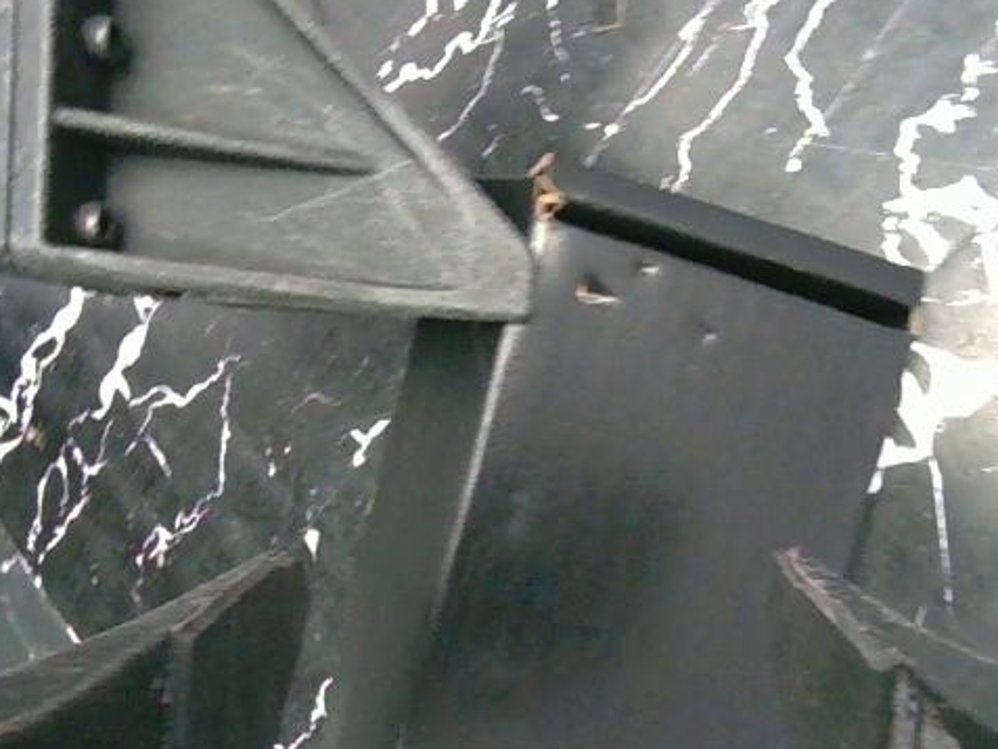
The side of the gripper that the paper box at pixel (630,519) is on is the right.
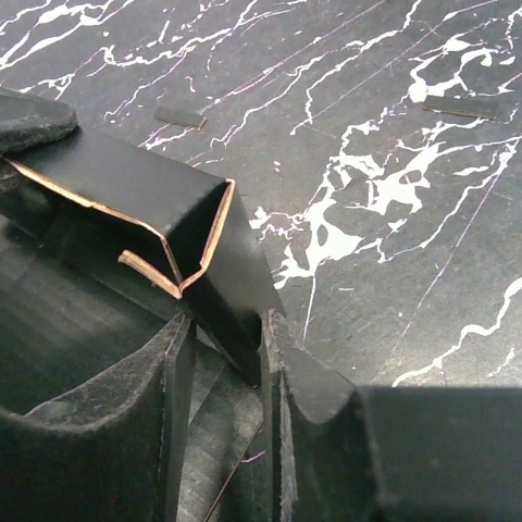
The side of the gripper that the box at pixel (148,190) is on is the left.
